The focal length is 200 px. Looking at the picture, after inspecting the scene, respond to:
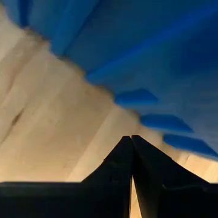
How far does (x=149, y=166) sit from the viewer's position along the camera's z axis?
69 millimetres

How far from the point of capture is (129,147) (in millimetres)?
86

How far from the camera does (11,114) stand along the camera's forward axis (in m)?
0.138

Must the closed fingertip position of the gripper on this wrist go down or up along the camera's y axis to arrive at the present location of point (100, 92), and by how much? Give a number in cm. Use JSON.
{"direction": "up", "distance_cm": 3.4}

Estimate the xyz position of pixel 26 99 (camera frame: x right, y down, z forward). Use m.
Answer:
(-0.060, -0.007, 0.143)

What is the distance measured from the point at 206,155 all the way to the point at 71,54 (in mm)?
121

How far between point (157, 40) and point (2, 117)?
0.114 meters

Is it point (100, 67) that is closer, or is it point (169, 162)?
point (169, 162)

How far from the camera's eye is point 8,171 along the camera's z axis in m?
0.136

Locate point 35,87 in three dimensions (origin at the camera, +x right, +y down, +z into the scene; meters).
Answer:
(-0.054, -0.016, 0.145)

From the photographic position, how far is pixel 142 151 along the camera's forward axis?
0.081 m

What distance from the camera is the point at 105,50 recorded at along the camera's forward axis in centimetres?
10.6

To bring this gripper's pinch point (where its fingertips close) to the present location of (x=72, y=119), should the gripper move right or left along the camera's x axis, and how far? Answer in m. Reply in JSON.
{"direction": "left", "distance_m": 0.042}

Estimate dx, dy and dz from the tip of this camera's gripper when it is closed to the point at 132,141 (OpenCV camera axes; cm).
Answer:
(-0.2, -0.4, -1.5)

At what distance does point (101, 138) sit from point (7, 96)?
78 mm

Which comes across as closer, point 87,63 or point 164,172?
point 164,172

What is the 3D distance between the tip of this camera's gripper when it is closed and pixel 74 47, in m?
0.068

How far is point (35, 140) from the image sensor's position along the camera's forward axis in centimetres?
14.4

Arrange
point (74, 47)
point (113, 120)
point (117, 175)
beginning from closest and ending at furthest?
point (117, 175), point (74, 47), point (113, 120)

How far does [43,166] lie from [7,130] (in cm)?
3.6

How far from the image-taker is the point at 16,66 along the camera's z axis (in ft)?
0.462

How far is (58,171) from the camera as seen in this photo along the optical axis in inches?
5.91

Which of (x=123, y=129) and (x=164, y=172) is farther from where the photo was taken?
(x=123, y=129)

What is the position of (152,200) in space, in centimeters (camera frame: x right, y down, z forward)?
(1.5, 3.2, 6.7)

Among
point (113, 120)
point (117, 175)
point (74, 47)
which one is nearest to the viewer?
point (117, 175)

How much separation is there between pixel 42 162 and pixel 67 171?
0.021 metres
